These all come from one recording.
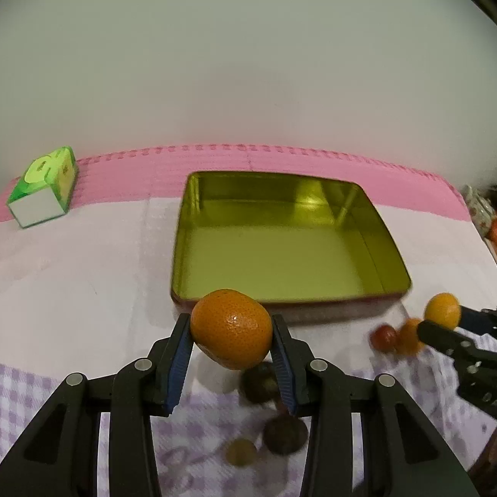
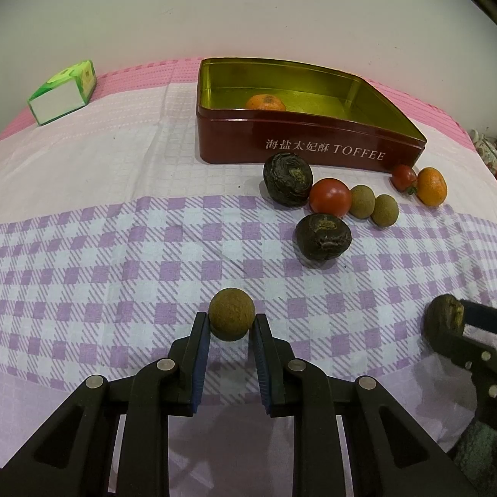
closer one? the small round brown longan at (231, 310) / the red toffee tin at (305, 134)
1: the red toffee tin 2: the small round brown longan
2
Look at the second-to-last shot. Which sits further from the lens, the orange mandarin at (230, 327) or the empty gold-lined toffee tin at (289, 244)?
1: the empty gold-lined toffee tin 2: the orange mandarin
1
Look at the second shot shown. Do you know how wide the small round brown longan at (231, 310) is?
24 mm.
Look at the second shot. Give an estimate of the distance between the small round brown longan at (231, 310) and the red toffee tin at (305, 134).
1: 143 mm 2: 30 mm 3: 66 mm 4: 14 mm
1
